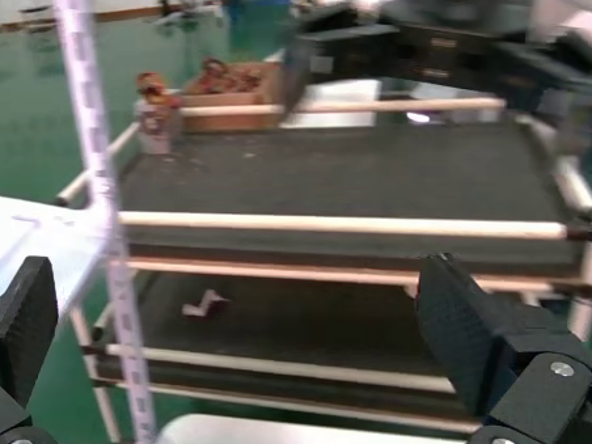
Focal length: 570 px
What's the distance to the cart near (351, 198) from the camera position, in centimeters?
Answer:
130.1 centimeters
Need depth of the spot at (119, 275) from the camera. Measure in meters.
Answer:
0.654 meters
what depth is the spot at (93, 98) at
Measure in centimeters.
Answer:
56.2 centimeters
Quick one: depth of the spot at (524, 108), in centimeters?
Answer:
29.6 centimeters
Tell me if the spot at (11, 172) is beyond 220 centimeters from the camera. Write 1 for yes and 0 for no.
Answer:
1
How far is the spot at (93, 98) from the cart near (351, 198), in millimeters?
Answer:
810 millimeters
